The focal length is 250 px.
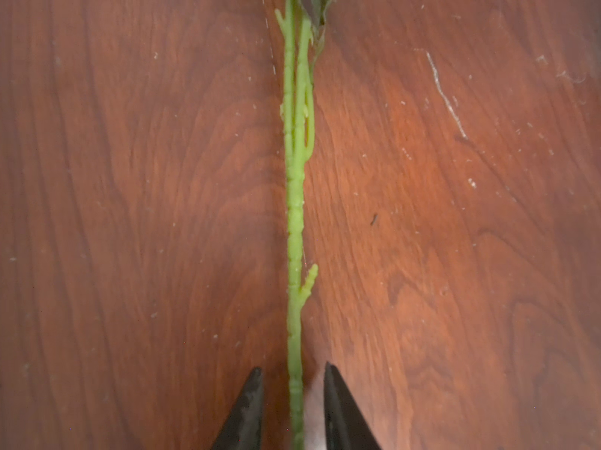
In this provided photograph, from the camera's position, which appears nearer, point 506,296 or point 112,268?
point 112,268

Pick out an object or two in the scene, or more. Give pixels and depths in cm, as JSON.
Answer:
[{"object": "green stem", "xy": [295, 233], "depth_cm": 10.5}]

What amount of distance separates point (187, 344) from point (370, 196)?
3.89 inches

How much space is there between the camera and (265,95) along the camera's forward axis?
0.389 ft

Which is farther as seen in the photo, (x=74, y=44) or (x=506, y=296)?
(x=506, y=296)

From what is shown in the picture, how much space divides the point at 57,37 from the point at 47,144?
42 mm

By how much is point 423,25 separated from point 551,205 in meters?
0.128

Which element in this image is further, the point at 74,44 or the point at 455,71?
the point at 455,71

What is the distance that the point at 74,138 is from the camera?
0.094 metres

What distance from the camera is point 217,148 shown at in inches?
4.25

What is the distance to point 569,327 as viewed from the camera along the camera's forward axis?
0.472ft

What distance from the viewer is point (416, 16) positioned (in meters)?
0.156

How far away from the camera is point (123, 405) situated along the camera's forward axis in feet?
0.270

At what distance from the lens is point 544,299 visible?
0.467 feet

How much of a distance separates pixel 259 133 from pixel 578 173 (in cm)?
20.8

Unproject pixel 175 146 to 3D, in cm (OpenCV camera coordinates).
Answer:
(-5.1, -3.0, 10.3)

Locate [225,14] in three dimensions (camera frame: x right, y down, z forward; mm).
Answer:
(-35, -92, 121)

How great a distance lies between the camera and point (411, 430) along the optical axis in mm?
108
